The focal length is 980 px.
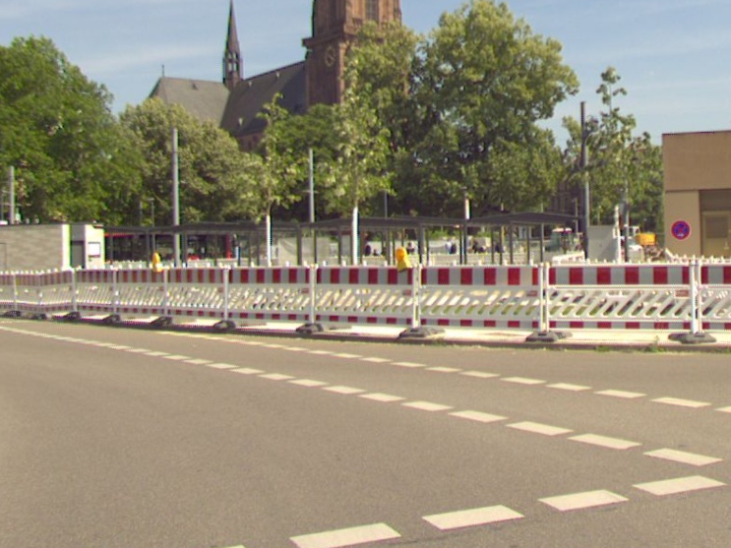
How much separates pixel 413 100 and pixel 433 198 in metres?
7.82

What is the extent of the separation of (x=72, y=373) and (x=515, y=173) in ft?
210

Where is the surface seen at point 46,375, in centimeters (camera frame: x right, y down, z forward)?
(-352, 108, 1151)

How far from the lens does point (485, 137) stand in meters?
74.3

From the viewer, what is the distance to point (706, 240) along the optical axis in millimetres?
28505

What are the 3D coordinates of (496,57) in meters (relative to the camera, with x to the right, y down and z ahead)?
(10.37, -16.52, 75.64)

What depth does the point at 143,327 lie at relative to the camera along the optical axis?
2006 centimetres

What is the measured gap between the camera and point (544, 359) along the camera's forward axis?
39.3 feet

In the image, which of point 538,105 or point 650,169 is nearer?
point 650,169

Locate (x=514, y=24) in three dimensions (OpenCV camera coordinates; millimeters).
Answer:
(11638, -18876, 74357)

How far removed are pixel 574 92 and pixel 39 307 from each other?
5599cm

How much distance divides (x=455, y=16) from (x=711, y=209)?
50.3m

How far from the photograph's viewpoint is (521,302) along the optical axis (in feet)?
90.3

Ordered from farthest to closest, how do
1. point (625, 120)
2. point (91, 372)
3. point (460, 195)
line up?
point (460, 195) → point (625, 120) → point (91, 372)

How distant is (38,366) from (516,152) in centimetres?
6537

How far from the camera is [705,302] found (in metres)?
21.1

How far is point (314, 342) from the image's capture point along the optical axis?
15442 millimetres

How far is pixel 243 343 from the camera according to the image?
1531 centimetres

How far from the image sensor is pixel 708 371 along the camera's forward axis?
10.3 meters

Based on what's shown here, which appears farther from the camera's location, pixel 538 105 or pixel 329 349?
pixel 538 105

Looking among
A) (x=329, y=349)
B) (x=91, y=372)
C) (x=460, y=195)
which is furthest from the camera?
(x=460, y=195)

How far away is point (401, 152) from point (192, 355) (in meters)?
63.0
